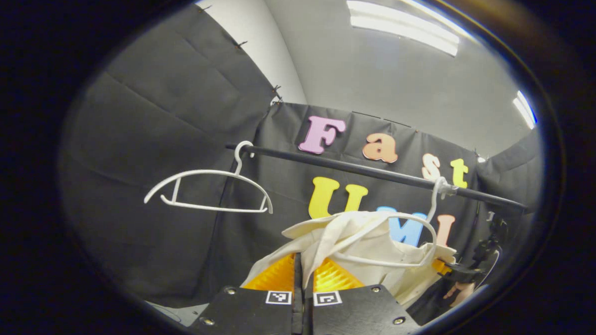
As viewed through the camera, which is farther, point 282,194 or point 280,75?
point 280,75

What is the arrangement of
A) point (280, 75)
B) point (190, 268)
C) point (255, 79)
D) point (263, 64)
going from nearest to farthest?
point (190, 268) → point (255, 79) → point (263, 64) → point (280, 75)

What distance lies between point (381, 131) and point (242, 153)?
100.9 cm

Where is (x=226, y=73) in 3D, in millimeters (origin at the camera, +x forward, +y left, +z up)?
(823, 488, 728)

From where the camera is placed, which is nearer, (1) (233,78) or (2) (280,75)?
(1) (233,78)

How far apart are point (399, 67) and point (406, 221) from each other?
2.043 metres

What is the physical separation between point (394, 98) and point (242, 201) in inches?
97.72

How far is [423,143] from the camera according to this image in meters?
0.884

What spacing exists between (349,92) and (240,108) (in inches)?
76.26

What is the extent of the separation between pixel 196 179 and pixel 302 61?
229.7 cm

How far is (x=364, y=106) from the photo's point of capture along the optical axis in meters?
2.359

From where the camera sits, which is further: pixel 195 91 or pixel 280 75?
pixel 280 75

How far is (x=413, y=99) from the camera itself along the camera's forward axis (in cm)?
169.7

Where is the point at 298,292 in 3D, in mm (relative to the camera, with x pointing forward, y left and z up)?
(74, 1, -93)

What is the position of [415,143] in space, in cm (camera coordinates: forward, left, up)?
(90.5, -84.0, 20.7)

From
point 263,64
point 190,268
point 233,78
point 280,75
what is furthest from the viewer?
point 280,75

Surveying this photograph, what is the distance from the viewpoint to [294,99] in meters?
2.215

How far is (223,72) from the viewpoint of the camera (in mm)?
799

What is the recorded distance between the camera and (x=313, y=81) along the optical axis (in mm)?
2265

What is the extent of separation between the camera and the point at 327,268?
105 millimetres

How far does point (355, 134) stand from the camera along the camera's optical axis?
1061 mm

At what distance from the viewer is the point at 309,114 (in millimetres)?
1210

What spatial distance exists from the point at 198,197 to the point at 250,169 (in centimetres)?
39.7
